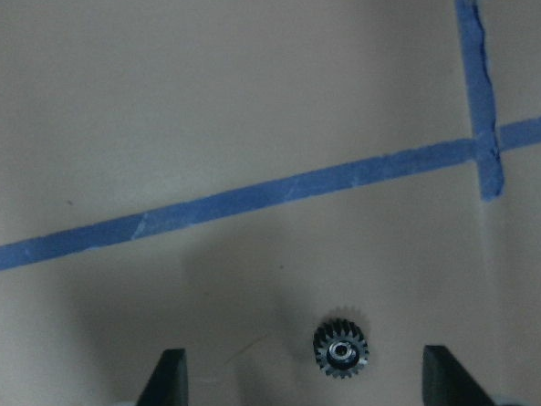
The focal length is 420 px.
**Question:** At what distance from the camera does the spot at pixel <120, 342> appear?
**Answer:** 18.0 centimetres

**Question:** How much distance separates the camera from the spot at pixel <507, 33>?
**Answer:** 15.7 centimetres

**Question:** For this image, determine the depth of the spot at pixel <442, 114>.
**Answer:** 16.3 centimetres

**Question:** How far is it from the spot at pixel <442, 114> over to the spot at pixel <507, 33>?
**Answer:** 3.7 centimetres

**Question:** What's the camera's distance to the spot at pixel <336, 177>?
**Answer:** 16.7 centimetres

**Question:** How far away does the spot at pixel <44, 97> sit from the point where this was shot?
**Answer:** 16.1 centimetres

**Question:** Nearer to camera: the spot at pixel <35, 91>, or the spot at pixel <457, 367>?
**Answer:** the spot at pixel <457, 367>

